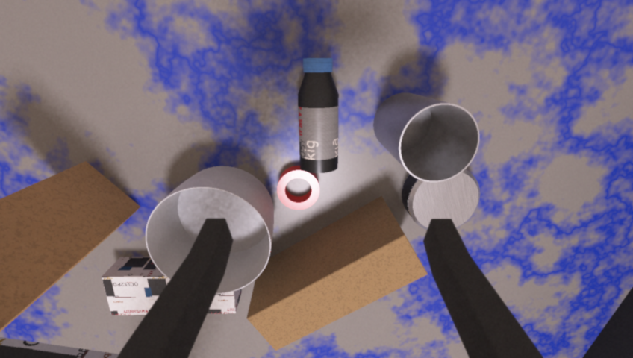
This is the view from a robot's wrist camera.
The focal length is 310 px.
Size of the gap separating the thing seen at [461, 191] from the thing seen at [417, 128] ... 0.8 inches
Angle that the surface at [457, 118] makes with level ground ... 90 degrees
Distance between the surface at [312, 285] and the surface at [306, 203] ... 3.8 inches
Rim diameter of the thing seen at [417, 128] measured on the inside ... 2.6 inches
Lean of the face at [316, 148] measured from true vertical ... 80 degrees
